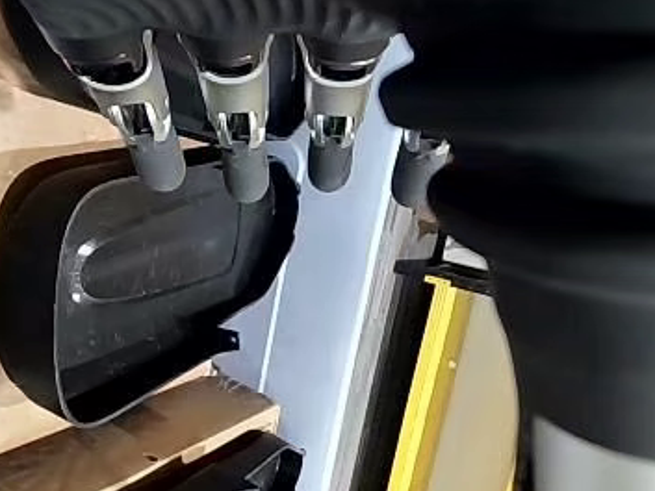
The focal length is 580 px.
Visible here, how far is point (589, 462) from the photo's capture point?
63 mm

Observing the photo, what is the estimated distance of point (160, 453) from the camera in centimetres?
33.5

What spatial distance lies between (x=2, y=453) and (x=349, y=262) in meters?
0.282

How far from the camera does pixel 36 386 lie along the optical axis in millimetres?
250

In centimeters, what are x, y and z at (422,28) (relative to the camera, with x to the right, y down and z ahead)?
(1.0, -2.2, 6.4)

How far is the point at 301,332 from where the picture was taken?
481mm

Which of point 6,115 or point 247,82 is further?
point 6,115

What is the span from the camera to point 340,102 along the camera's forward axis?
0.493ft

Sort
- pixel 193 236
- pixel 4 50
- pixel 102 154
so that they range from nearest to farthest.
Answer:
pixel 4 50 → pixel 102 154 → pixel 193 236

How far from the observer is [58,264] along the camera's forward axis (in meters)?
0.240

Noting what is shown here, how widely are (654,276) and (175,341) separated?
1.085ft

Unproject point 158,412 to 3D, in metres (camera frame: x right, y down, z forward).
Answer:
(-0.111, 0.110, 0.366)

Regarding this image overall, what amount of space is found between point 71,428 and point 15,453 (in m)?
0.035

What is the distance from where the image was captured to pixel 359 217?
1.529 feet

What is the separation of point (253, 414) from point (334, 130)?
296mm

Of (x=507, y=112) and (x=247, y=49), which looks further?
(x=247, y=49)

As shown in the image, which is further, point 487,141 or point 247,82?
point 247,82

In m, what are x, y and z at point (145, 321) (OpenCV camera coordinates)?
(-0.106, 0.044, 0.326)

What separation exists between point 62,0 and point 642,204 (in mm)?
85

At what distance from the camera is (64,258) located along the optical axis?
0.243 meters

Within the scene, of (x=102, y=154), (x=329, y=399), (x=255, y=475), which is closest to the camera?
(x=102, y=154)

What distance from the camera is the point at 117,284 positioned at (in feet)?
0.980

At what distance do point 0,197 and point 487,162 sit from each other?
0.780ft
